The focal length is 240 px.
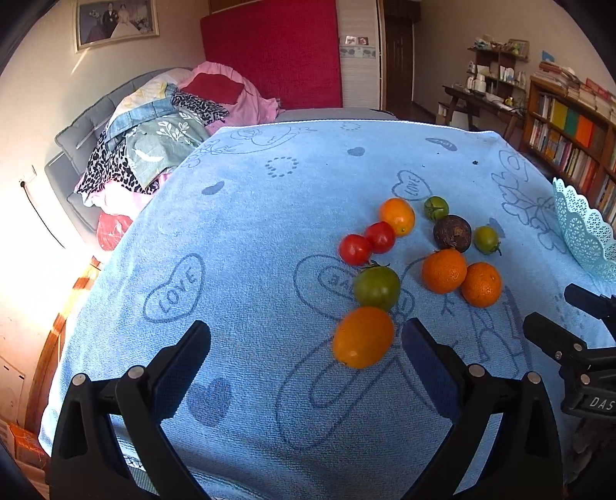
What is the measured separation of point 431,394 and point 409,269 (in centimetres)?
13.9

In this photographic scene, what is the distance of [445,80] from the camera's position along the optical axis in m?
2.455

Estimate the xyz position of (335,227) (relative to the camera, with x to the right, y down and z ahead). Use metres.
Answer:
(0.030, -0.027, 0.237)

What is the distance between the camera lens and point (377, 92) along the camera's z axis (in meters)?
2.659

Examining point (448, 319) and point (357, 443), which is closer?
point (357, 443)

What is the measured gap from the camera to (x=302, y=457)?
0.333ft

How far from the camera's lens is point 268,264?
20.7 centimetres

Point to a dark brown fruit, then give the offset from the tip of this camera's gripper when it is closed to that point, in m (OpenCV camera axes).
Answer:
[452,233], offset (0.139, -0.054, 0.063)

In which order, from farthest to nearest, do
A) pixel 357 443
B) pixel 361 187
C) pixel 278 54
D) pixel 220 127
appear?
pixel 278 54 → pixel 220 127 → pixel 361 187 → pixel 357 443

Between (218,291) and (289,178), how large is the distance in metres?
0.187

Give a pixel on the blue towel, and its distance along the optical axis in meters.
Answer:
(250, 239), 0.230 meters

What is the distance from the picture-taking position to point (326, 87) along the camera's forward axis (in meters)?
2.410

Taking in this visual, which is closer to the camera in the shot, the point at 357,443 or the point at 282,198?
the point at 357,443

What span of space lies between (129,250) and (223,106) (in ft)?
4.501

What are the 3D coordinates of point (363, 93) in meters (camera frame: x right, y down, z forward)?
(0.801, -2.223, 2.665)

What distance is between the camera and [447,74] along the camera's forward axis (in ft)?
7.682

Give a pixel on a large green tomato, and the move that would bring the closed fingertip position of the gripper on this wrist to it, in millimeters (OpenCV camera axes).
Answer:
(376,287), offset (48, -12, 24)

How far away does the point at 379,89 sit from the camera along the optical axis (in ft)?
8.639

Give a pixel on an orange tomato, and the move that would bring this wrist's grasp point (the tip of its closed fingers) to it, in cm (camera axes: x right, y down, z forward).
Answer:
(363, 337), offset (3.4, 1.4, -0.1)

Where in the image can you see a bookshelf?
(570, 139)

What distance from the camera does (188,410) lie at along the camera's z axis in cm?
12.0

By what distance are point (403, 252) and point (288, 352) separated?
0.449ft
